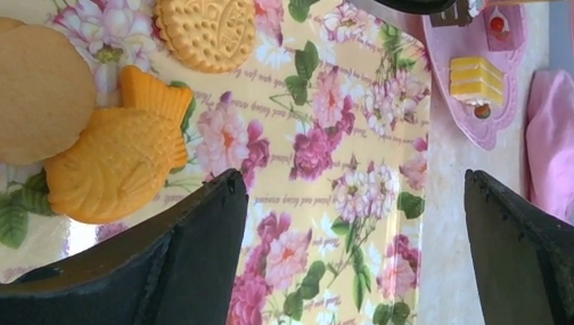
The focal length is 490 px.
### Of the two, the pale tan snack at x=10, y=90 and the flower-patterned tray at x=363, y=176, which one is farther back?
The flower-patterned tray is more distant.

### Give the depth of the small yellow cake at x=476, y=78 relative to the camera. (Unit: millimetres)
Depth: 384 millimetres.

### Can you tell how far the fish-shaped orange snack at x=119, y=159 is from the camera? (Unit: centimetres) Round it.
Depth: 17 centimetres.

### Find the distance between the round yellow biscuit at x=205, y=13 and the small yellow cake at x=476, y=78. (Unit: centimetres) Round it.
Around 26 centimetres.

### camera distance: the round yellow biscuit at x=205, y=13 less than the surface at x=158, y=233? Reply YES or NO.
NO

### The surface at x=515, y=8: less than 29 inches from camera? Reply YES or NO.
YES

